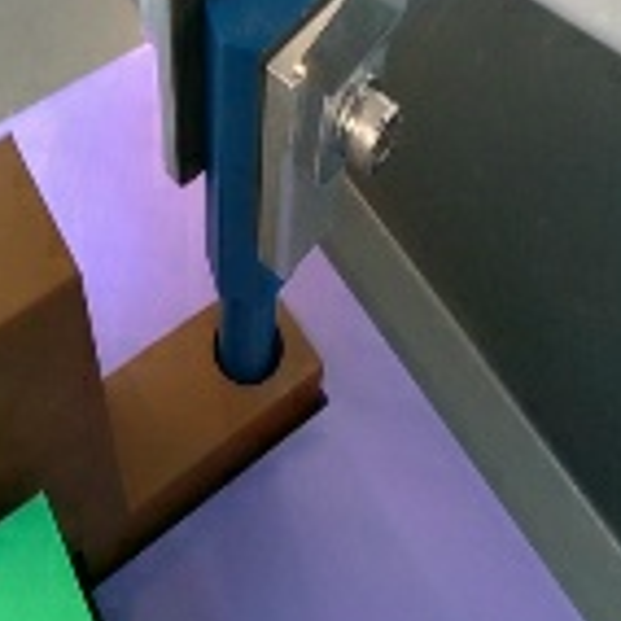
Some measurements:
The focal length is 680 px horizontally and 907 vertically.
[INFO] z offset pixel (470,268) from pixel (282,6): 139 millimeters
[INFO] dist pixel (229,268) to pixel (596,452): 149 millimeters
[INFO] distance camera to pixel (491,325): 265 millimeters
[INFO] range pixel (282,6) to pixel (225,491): 94 millimeters
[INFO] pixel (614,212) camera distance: 226 millimeters
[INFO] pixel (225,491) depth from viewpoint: 177 millimeters
